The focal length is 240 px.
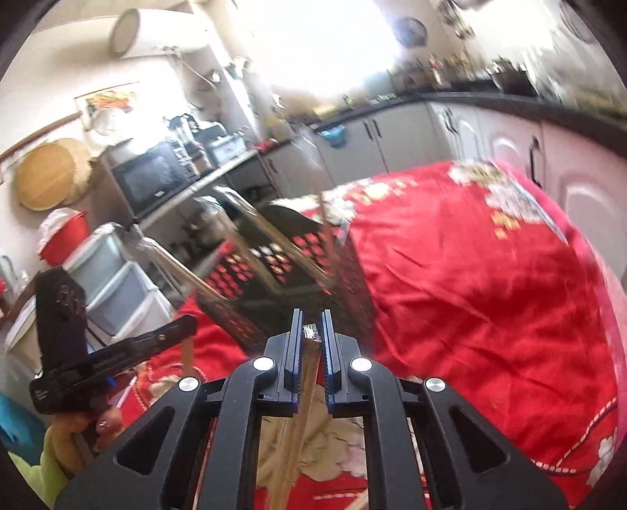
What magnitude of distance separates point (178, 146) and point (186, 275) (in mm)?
1155

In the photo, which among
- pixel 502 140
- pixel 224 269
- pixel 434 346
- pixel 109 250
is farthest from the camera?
pixel 109 250

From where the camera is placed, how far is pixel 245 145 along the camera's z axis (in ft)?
5.33

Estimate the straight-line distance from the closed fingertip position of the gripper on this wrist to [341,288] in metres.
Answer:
0.06

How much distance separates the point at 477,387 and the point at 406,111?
1.60 metres

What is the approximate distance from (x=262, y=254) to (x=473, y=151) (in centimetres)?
96.9

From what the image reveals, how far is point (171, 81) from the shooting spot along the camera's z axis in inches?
50.22

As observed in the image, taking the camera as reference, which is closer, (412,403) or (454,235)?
(412,403)

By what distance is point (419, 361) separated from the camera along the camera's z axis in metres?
0.20

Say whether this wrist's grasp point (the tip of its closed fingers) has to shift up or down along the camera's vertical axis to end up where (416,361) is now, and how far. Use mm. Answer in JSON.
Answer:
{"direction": "down", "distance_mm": 61}

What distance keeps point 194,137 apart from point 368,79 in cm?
149.5

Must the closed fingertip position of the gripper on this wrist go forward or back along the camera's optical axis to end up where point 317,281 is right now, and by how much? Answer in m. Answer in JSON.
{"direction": "forward", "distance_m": 0.118}

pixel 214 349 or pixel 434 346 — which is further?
pixel 214 349

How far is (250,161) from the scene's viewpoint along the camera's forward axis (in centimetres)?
170.7

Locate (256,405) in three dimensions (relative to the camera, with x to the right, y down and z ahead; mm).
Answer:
(-17, 45, 62)

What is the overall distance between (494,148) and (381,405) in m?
0.84

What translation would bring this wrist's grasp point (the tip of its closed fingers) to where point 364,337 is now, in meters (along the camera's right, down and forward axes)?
(0.049, 0.038, 0.087)

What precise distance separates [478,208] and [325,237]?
315 millimetres

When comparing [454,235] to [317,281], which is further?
[454,235]

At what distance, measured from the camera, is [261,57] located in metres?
1.65

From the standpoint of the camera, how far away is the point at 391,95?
5.061 ft

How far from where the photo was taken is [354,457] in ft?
0.49

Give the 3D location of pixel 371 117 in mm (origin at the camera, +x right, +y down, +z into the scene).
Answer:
(389, -918, 1349)

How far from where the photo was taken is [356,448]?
0.15 metres

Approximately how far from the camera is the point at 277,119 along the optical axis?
1837mm

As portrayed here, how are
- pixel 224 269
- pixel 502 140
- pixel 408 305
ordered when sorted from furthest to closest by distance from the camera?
pixel 502 140 → pixel 224 269 → pixel 408 305

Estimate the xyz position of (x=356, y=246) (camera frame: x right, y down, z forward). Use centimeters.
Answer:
(7.3, -1.9, 39.2)
